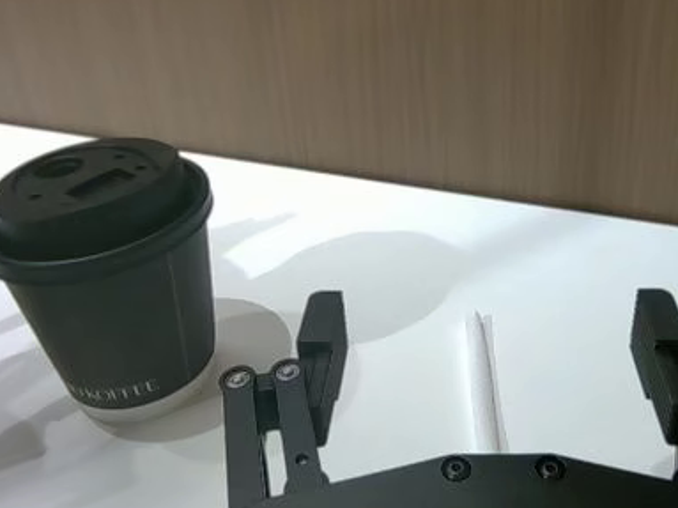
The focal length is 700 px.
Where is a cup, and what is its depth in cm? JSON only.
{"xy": [91, 232], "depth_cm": 25.2}
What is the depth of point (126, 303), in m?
0.265
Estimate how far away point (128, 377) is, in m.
0.285
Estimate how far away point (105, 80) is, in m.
0.529
